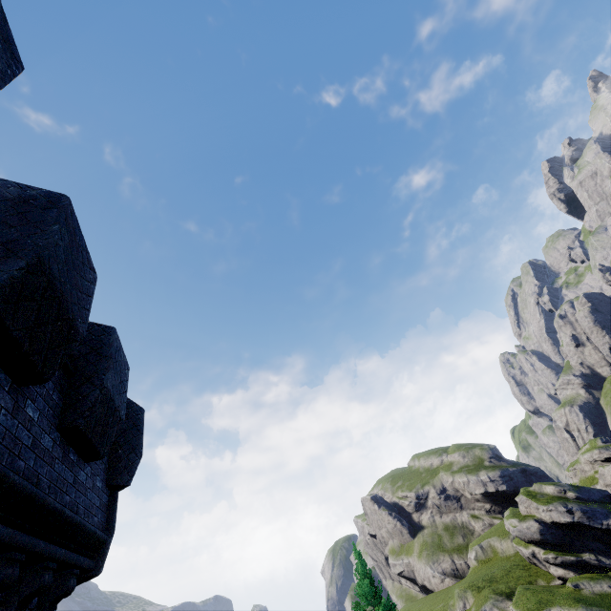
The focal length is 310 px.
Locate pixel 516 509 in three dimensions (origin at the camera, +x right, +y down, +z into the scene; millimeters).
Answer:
(32836, 31650, 47438)

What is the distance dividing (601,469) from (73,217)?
68.2 m

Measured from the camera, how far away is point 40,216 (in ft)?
10.9

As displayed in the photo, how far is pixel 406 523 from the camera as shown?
6925 cm

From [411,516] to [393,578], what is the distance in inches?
880

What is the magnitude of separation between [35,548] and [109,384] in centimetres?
203

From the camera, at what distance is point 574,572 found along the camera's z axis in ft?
126

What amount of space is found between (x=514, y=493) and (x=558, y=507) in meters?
23.7

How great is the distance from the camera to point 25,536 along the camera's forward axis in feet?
11.2

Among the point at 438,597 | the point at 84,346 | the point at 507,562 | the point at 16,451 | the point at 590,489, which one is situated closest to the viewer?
the point at 16,451

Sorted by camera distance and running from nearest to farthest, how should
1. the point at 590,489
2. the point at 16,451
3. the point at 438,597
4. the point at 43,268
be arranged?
the point at 43,268, the point at 16,451, the point at 590,489, the point at 438,597

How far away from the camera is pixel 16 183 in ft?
11.9

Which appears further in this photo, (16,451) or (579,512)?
(579,512)

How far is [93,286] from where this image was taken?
4363 mm

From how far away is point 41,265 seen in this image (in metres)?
2.98

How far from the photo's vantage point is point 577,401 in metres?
78.4

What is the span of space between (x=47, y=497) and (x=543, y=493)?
60168mm

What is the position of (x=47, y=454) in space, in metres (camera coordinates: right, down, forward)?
(-3.27, 1.89, 3.87)

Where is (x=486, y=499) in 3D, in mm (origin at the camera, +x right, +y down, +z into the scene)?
(37548, 40322, 63406)

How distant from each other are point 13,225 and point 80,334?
1380 mm

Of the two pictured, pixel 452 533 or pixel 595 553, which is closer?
pixel 595 553

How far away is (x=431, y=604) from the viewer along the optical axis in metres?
50.3

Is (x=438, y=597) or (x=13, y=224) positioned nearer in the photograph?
(x=13, y=224)
